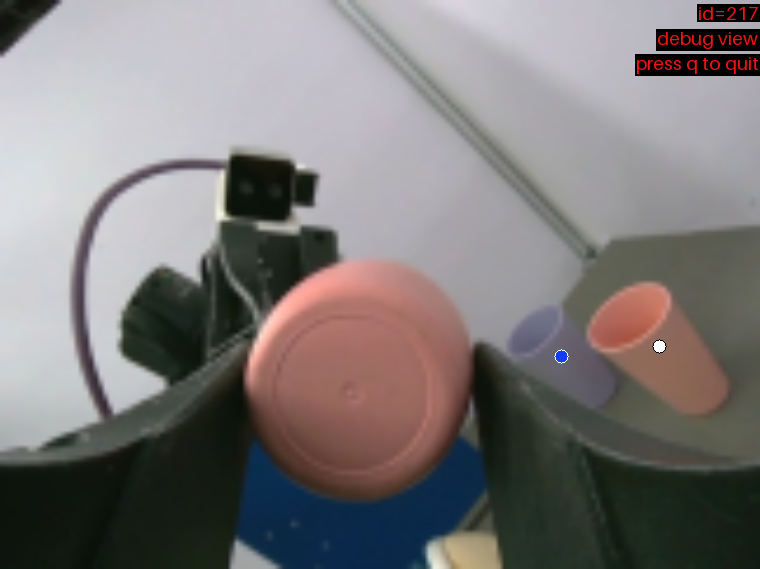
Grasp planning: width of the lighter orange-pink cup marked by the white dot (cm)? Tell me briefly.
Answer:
Just about 7.8 cm.
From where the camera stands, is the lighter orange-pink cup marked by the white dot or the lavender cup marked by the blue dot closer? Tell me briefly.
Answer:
That would be the lighter orange-pink cup.
